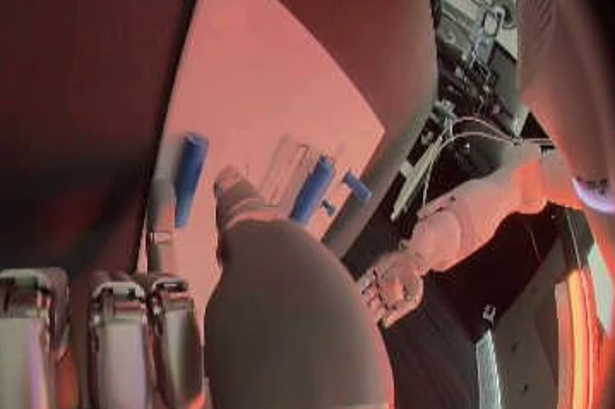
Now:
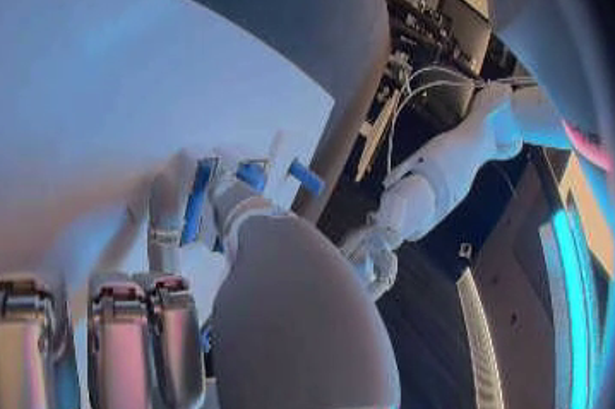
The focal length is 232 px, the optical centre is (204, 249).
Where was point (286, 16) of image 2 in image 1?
[361, 55]
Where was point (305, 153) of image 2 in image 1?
[356, 169]
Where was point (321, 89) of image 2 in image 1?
[374, 117]
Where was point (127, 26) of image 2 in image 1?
[279, 38]
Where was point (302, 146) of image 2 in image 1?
[355, 162]
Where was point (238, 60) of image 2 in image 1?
[328, 81]
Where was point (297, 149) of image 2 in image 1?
[351, 163]
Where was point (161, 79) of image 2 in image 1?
[287, 79]
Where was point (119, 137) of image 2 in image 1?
[257, 107]
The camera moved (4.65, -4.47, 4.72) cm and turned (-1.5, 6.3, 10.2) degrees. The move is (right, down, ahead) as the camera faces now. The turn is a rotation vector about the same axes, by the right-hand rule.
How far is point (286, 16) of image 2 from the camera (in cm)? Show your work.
In image 1: (361, 55)
Lens distortion: too large to triangulate
Depth by eye ≈ 13.6 cm
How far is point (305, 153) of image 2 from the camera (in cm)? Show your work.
In image 1: (356, 169)
Lens distortion: too large to triangulate
Depth by eye ≈ 29.6 cm
